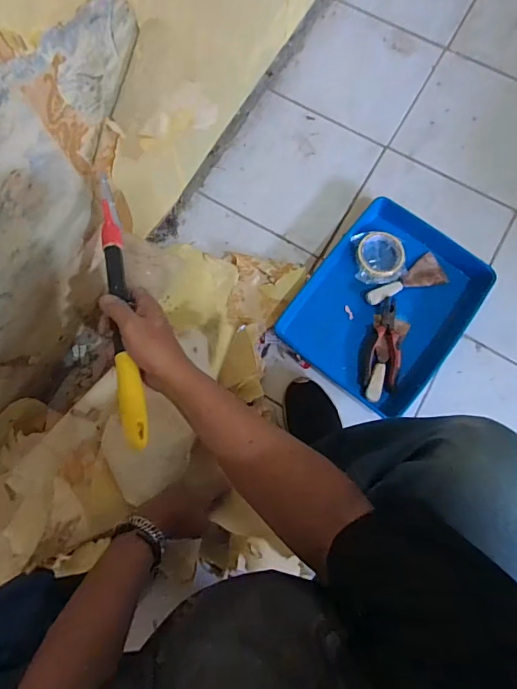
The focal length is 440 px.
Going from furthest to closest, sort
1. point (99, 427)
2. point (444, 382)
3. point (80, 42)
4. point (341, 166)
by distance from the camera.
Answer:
point (341, 166) > point (444, 382) > point (99, 427) > point (80, 42)

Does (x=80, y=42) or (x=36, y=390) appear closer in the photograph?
(x=80, y=42)

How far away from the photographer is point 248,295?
0.88 meters

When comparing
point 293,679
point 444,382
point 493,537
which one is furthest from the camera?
point 444,382

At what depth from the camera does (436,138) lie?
1.00 m

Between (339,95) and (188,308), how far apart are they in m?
0.61

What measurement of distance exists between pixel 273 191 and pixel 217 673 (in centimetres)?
82.3

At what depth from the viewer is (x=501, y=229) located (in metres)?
0.94

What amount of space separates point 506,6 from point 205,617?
1397 mm

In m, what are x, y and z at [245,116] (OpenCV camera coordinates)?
(-0.033, -0.523, 0.964)

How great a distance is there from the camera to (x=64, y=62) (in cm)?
41.9

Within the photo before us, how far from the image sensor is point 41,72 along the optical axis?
397 mm

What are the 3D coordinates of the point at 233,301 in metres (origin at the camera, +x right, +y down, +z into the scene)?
(-0.054, -0.092, 0.875)

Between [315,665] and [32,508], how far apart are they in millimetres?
444

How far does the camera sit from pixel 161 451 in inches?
25.17

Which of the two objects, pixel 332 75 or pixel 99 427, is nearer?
pixel 99 427

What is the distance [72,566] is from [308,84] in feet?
3.44

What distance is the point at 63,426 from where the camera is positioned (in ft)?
2.14

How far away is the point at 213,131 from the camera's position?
851 mm

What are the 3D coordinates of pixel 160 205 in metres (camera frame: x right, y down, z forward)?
(-0.193, -0.273, 0.823)

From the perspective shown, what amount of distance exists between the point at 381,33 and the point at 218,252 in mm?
674

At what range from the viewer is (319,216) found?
0.93 metres

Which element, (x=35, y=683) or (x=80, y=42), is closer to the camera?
(x=35, y=683)
